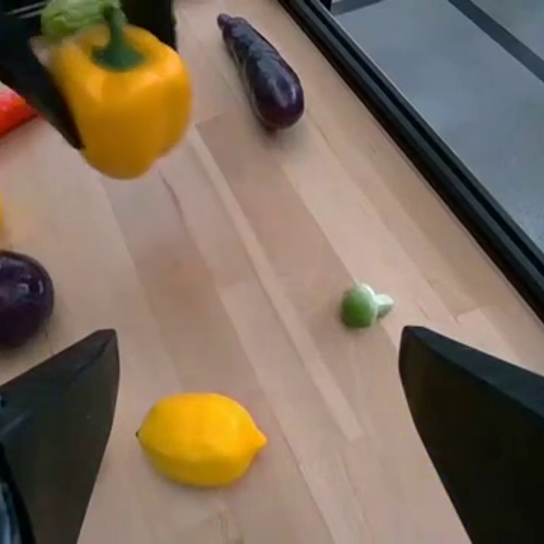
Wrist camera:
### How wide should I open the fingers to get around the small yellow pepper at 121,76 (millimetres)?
65 mm.

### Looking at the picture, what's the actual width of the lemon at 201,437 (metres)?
0.061 m.

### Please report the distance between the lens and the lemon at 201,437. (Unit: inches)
10.4 in.

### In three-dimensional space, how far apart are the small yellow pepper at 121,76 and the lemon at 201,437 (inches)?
7.6 in.

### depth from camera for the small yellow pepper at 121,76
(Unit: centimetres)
24.8 cm.

